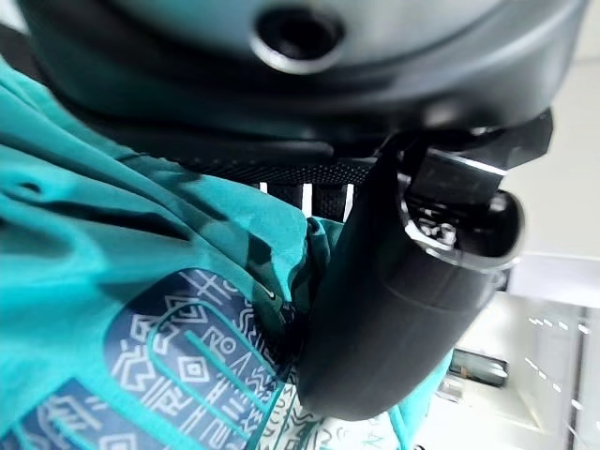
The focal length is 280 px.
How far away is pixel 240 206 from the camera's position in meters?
0.087

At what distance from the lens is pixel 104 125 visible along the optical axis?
0.054m

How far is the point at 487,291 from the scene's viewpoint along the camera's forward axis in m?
0.060

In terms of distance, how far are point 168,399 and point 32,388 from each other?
0.096 ft

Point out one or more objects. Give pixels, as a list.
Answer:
- teal cloth (113, 282)

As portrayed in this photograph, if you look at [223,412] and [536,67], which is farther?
[223,412]

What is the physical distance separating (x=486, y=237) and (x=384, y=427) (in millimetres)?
78

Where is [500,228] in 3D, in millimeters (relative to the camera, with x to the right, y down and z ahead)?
(45, -2, 68)

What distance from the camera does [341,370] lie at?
7.7cm

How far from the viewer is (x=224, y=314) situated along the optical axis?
2.84 inches

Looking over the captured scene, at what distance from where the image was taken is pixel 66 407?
66 millimetres

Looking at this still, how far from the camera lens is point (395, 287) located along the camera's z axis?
0.200 ft

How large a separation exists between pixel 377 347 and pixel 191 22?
7.3cm

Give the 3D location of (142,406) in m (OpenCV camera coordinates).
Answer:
(-0.044, 0.044, 0.073)

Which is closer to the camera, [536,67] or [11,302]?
[536,67]

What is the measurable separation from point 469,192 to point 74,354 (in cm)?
10.3

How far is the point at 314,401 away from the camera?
78mm
